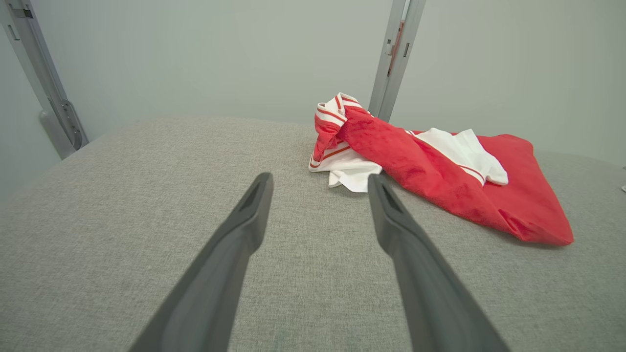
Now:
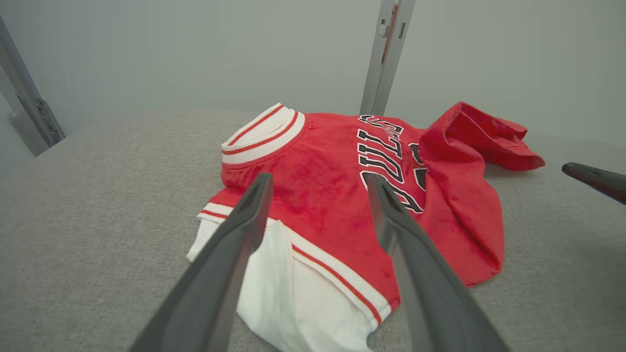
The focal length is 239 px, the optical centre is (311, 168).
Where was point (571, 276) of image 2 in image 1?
[547, 268]
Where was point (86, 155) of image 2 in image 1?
[124, 151]
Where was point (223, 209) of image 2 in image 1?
hidden
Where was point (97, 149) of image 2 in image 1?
[133, 147]
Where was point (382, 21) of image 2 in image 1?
[388, 41]
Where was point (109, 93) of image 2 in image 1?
[132, 97]
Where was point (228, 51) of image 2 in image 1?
[244, 62]
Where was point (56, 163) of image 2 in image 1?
[98, 157]
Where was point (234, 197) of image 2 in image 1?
hidden
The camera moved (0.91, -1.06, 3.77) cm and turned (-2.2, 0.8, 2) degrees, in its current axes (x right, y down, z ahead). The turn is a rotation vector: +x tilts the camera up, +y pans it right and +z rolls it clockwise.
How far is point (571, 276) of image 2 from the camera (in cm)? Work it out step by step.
In image 1: (547, 268)
Lens distortion: too large to triangulate
Depth ≈ 18.5 cm
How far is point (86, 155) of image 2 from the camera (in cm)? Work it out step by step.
In image 1: (124, 151)
Lens distortion: too large to triangulate
Depth ≈ 27.6 cm
